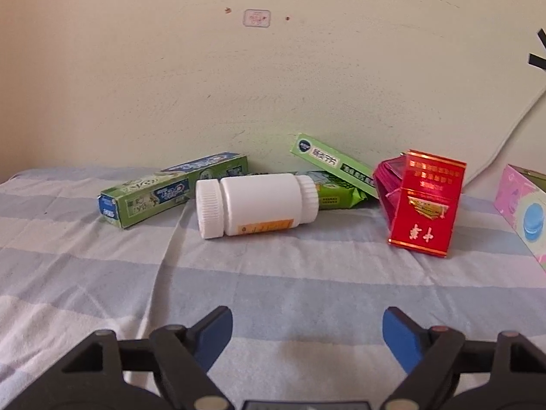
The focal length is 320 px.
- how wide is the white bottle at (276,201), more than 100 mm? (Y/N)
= N
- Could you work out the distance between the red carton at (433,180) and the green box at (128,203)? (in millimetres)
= 278
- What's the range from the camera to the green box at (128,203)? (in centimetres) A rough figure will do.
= 27
